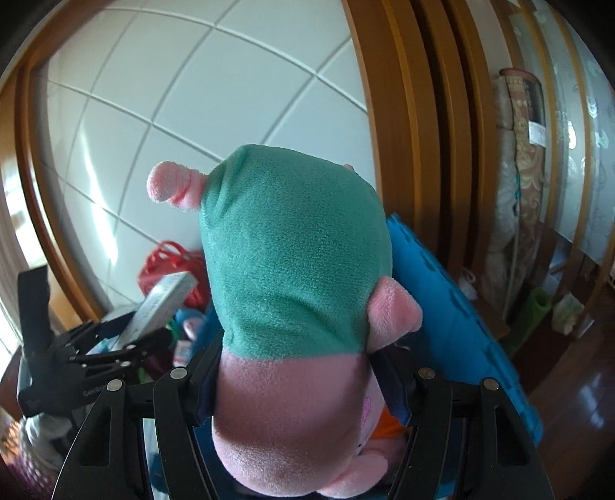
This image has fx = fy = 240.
<question>is pixel (x=377, y=303) nearer to camera compared to pixel (x=267, y=72)
Yes or no?</question>
<answer>Yes.</answer>
<question>How far into the scene is pixel (x=334, y=151), counting from the camera? Round it.</question>
<answer>71 cm.</answer>
<question>Can you tell how far pixel (x=308, y=333) is from the camera? Round it.</question>
<answer>8 cm.</answer>
<question>Distance of pixel (x=139, y=349) from the lens? Round it.</question>
<answer>18 cm.</answer>
<question>From the camera, how far is pixel (x=309, y=354)? Round it.</question>
<answer>8 cm.</answer>
<question>how far away is pixel (x=126, y=172) from the camera in this shot
Round it.</question>
<answer>67 cm.</answer>
